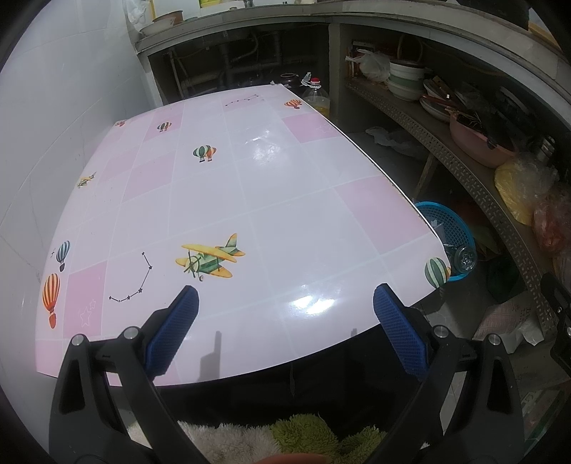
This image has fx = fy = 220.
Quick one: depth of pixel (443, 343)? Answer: 5.5 centimeters
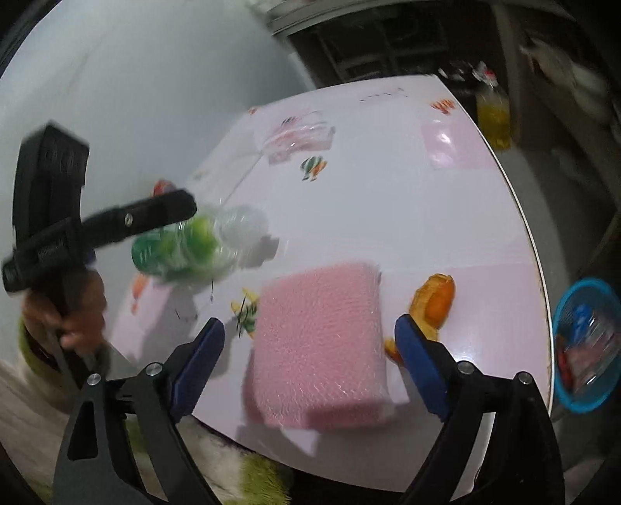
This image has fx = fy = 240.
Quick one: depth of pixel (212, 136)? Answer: 57.5 centimeters
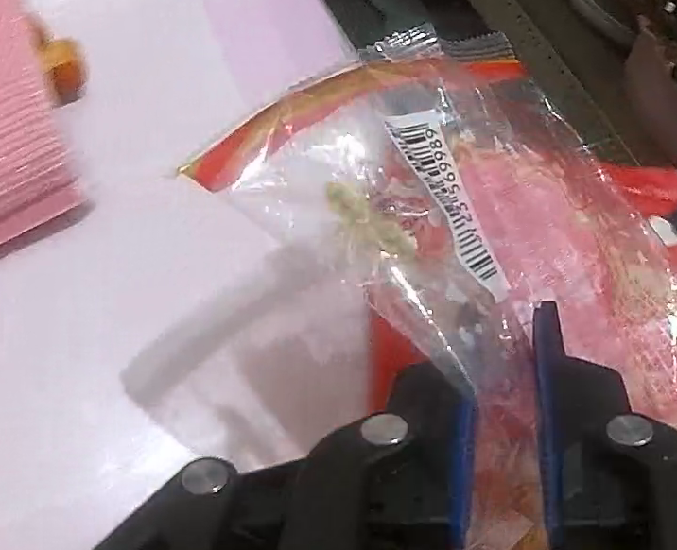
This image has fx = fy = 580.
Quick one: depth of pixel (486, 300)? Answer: 11.7 centimeters
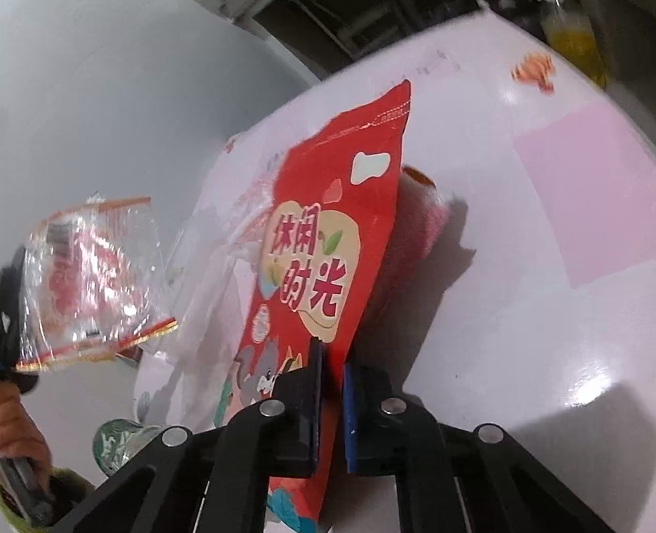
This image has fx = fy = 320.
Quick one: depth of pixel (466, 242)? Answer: 14.4 centimeters
